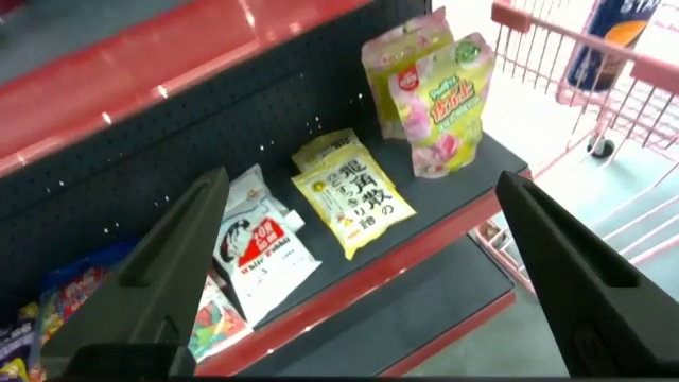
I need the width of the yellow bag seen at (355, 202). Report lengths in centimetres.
About 13.6 cm
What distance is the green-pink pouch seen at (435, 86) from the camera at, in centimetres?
About 51.1 cm
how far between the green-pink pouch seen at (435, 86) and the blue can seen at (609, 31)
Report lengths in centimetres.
About 23.2 cm
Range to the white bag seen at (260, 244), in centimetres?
About 55.0 cm
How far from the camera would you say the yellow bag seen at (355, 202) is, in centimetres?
About 57.8 cm
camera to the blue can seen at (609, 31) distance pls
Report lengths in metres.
About 0.468 m
